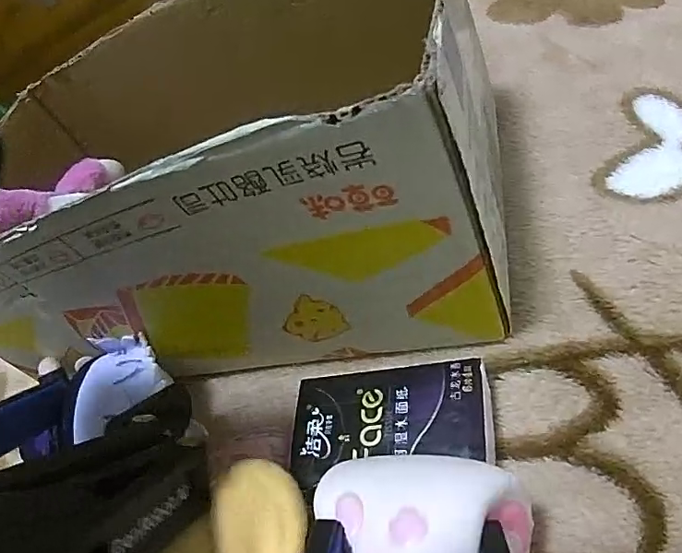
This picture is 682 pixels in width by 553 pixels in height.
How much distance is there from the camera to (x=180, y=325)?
208 millimetres

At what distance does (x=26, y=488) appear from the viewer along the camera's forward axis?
0.118 m

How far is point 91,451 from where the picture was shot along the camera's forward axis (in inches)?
5.44

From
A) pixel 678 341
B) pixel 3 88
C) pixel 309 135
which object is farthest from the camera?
pixel 3 88

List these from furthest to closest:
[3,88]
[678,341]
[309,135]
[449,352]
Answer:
[3,88], [449,352], [678,341], [309,135]

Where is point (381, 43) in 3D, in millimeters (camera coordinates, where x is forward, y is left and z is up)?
(252, -16, 110)

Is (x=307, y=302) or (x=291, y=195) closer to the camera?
(x=291, y=195)

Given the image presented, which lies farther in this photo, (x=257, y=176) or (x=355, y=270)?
(x=355, y=270)

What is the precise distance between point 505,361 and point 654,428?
0.057 metres

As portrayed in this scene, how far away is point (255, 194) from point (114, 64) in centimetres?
18.2

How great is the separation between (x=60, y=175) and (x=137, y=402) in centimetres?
17.9

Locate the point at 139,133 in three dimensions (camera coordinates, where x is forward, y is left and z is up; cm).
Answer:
(30.1, 11.3, 8.4)

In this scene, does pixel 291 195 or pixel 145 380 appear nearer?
pixel 291 195

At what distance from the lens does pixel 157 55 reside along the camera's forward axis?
26.4cm

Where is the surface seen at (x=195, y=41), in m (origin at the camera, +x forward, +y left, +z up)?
(0.256, 0.072, 0.117)

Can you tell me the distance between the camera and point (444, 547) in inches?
3.83

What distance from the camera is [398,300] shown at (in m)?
0.182

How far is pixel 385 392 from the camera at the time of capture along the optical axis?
7.02 inches

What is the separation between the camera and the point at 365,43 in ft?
0.830

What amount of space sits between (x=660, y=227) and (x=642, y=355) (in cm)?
5.7

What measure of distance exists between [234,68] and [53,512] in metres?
0.223

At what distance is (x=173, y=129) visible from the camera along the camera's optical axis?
29.7cm

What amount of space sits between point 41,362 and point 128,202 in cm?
13.3
